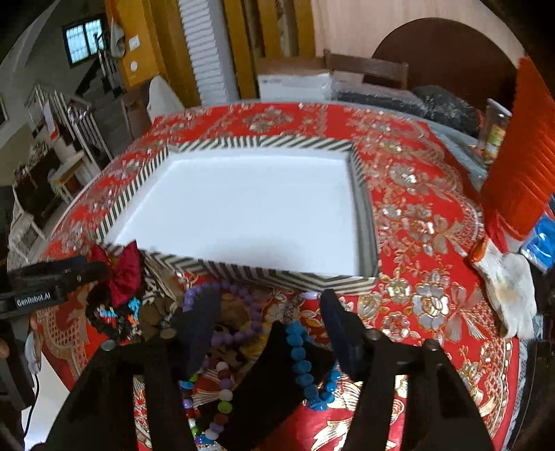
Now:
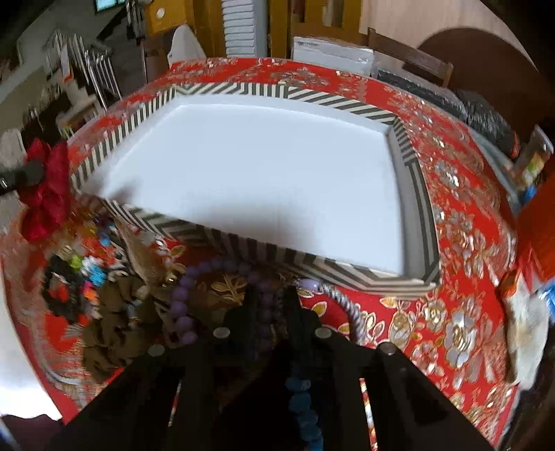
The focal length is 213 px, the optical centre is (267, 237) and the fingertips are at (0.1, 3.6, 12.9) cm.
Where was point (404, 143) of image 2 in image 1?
[358, 167]
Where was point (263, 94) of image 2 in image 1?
[240, 146]
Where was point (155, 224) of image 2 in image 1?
[170, 262]
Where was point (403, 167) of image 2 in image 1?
[358, 187]
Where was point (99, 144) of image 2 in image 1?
[113, 204]
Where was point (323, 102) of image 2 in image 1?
[290, 144]
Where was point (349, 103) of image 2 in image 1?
[311, 141]
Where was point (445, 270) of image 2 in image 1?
[404, 255]
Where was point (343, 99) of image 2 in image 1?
[306, 138]
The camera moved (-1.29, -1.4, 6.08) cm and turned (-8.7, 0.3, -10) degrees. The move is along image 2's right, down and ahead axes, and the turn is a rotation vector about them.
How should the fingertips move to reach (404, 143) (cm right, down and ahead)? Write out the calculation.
Match in image 1: (358, 167)
Lens distortion: too large to triangulate
Depth by eye ≈ 18.0 cm
Right of the camera ≈ 14.9 cm
Down from the camera ≈ -10.2 cm
Offset = (right, down, depth) − fingertips = (14.9, -10.2, 18.0) − (0.1, 3.6, 12.9) = (14.8, -13.8, 5.1) cm
Between the fingers? no
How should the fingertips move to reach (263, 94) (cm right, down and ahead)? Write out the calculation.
Match in image 1: (240, 146)
Lens distortion: too large to triangulate
Depth by eye ≈ 24.0 cm
Right of the camera ≈ -0.6 cm
Down from the camera ≈ -19.3 cm
Offset = (right, down, depth) − fingertips = (-0.6, -19.3, 24.0) − (0.1, 3.6, 12.9) = (-0.7, -22.9, 11.1) cm
Between the fingers? no
